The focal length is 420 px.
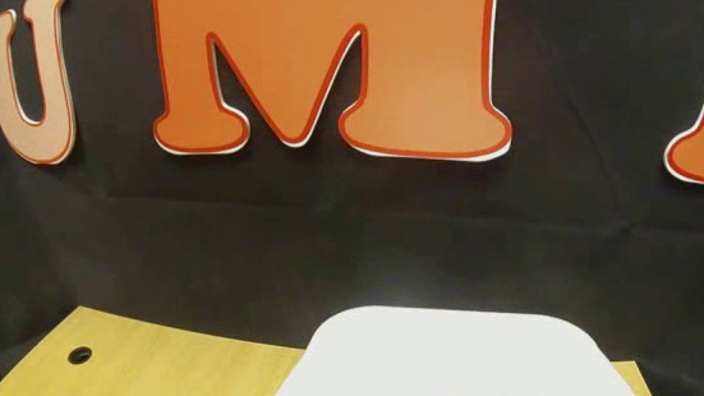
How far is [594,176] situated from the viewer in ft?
1.072

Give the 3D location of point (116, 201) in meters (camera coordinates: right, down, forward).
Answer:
(-0.315, -0.005, 0.480)

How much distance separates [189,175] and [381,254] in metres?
0.233

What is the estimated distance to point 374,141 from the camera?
353 millimetres

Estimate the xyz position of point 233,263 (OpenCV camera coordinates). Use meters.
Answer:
(-0.154, 0.090, 0.503)

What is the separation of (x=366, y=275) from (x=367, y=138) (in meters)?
0.193

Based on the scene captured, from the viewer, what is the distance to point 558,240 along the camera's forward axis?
0.377 meters

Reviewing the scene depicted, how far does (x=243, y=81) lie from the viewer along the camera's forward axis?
34.0cm

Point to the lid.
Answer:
(464,386)

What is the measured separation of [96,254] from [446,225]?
1.818 feet

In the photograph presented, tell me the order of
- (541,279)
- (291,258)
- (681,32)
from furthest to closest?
(291,258) → (541,279) → (681,32)

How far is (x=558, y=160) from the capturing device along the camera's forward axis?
327 millimetres

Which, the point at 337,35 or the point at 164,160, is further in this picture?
the point at 164,160

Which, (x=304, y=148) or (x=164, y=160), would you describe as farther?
(x=164, y=160)

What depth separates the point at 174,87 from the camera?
14.06 inches

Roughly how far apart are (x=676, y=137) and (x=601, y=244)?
0.155 m

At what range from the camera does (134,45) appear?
0.337 meters

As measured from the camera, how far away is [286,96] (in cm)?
34.2
